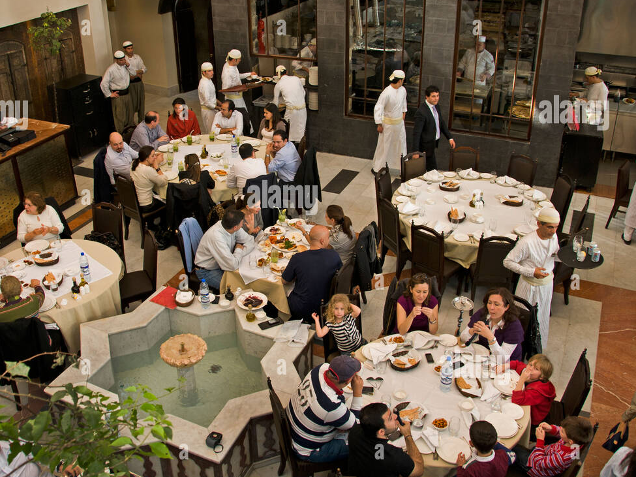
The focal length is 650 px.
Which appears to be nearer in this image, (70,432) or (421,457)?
(70,432)

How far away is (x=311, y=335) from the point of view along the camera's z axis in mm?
6016

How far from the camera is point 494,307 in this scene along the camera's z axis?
5.53 metres

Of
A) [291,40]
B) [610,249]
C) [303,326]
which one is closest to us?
[303,326]

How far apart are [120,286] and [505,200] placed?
469 centimetres

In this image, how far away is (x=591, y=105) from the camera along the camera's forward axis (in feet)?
34.7

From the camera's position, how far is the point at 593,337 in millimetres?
7136

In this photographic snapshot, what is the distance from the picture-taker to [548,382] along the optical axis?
5.17m

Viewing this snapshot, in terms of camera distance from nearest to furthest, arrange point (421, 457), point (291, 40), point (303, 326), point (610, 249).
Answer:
point (421, 457) < point (303, 326) < point (610, 249) < point (291, 40)

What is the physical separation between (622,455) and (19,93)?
1055 cm

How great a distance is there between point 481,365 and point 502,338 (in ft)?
1.12

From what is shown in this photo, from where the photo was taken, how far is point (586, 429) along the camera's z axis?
14.5 feet

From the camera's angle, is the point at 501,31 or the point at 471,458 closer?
the point at 471,458

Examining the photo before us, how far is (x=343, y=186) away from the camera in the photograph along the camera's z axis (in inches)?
413

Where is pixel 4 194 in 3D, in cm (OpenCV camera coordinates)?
(-432, -61, 880)

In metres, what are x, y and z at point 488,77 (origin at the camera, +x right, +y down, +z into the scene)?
(2.70, -2.55, 10.51)

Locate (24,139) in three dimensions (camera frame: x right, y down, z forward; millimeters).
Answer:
(-4168, -1398, 9070)

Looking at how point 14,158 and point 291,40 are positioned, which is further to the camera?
point 291,40

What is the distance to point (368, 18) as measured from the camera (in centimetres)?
1084

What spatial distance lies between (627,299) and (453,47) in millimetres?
4614

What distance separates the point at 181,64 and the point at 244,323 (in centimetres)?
1008

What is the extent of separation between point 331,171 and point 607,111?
179 inches

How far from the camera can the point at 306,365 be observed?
6.12 metres
